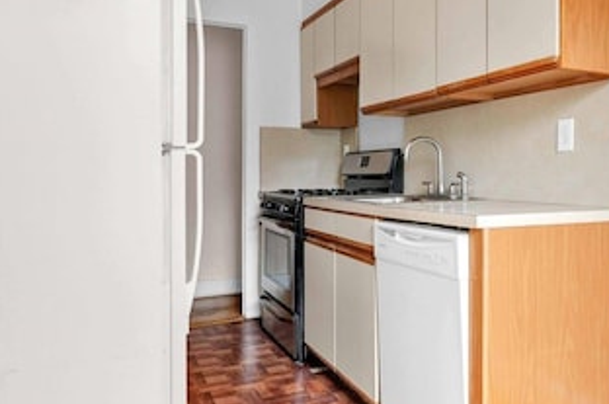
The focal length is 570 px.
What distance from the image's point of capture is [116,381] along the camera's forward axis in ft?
5.29

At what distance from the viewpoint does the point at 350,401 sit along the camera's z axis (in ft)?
8.46

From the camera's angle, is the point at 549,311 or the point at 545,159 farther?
the point at 545,159

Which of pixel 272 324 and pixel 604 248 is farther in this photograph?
pixel 272 324

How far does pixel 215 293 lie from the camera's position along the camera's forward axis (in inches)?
200

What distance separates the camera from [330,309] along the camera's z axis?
8.87 ft

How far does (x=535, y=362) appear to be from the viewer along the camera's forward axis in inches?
64.5

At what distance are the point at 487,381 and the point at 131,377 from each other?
3.15ft

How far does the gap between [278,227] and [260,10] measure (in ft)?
5.69

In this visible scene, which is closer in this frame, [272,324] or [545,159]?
[545,159]

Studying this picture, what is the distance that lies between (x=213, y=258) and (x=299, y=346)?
2.12 metres

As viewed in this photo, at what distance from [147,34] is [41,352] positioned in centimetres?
84

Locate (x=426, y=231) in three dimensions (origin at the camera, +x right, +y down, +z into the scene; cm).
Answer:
(40, 9, 181)

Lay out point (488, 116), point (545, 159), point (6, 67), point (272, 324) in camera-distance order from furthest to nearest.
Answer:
point (272, 324) → point (488, 116) → point (545, 159) → point (6, 67)

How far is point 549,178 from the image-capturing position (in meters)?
2.06

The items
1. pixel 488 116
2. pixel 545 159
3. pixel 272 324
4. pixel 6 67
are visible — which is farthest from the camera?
pixel 272 324

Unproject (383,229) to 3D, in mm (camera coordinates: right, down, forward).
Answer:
(302, 101, 2104)

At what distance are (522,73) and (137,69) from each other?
1.19m

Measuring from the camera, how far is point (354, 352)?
8.05ft

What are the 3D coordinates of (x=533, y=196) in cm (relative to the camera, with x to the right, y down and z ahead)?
(92, -2, 215)

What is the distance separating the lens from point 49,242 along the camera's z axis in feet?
5.12

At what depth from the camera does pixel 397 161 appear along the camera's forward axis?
128 inches

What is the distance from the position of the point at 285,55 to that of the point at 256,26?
0.29 metres
